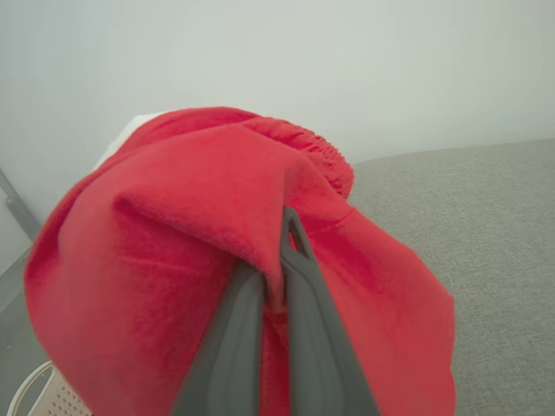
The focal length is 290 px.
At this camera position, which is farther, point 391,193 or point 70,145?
point 70,145

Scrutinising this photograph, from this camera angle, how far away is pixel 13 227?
0.85 meters

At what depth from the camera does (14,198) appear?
0.85 metres

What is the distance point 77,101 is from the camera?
2.260 feet

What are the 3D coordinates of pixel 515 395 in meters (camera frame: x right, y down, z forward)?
(0.152, 0.120, 0.183)

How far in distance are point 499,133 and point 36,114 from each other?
119.5cm

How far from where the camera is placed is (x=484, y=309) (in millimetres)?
234

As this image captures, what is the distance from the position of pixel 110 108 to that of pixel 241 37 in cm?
37.9

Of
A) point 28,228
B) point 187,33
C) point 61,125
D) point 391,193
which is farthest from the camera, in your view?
point 28,228

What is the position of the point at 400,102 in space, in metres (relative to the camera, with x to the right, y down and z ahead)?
(0.288, -0.248, 0.681)

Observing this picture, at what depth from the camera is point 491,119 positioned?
2.303 ft

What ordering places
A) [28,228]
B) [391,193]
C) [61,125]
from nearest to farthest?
1. [391,193]
2. [61,125]
3. [28,228]

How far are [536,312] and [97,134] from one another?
35.50 inches

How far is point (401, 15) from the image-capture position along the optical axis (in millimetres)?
581

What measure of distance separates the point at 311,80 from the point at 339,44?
0.291 feet

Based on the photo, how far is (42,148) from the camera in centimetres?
76.1

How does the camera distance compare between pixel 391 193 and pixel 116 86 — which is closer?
pixel 391 193

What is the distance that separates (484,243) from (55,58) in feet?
2.96

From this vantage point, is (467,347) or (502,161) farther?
(502,161)

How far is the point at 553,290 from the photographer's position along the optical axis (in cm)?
23.5

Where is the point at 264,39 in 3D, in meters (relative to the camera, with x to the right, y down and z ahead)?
(-0.028, -0.364, 0.609)

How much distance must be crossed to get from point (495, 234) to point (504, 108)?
566 mm

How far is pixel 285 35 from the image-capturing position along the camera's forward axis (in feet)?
1.98
